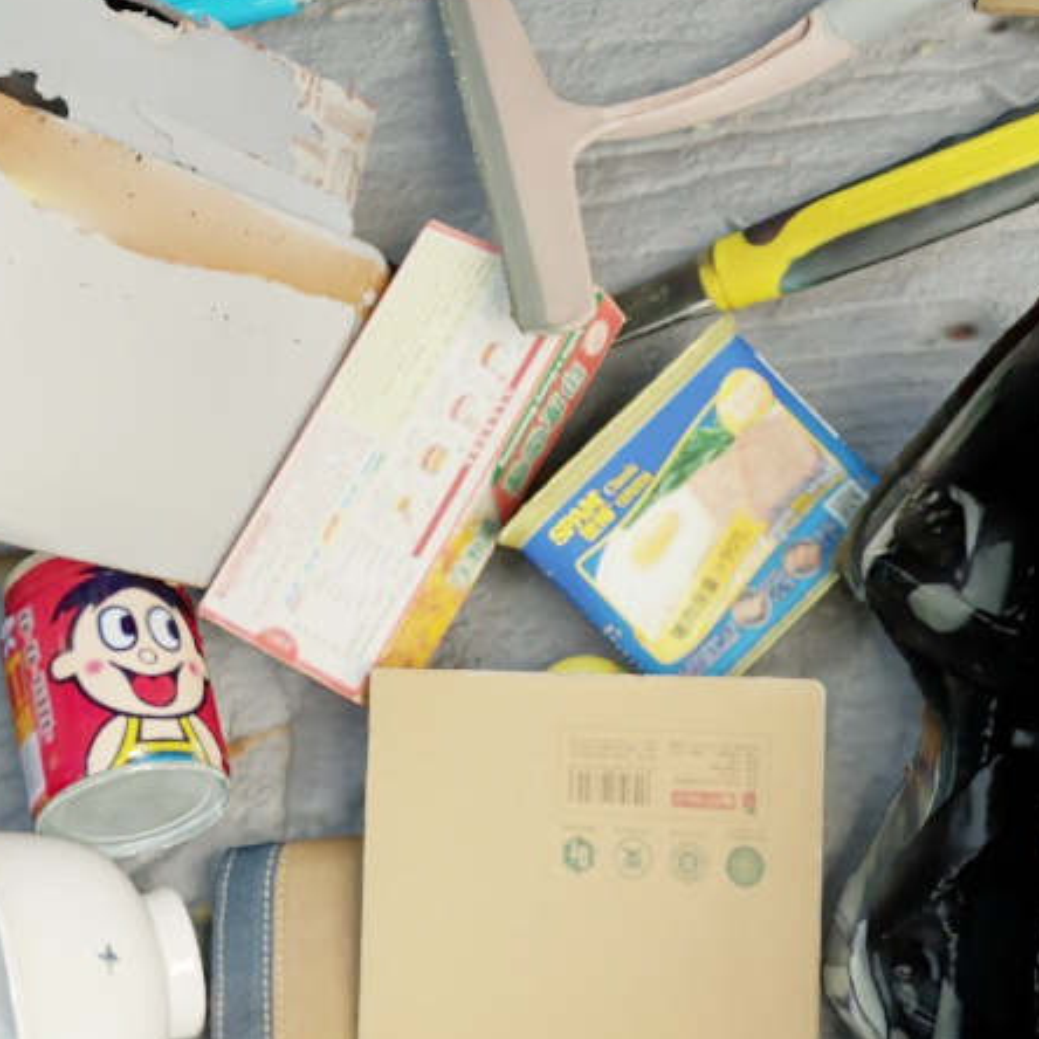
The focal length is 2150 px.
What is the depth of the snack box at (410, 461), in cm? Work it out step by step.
Edge pixels: (502, 259), (266, 654)
Physical size ≈ 15.3 cm
Apparent size = √((502 - 266)² + (654 - 259)²) = 460 px
Distance = focal length · physical size / apparent size = 2150 · 15.3 / 460 = 71.5 cm
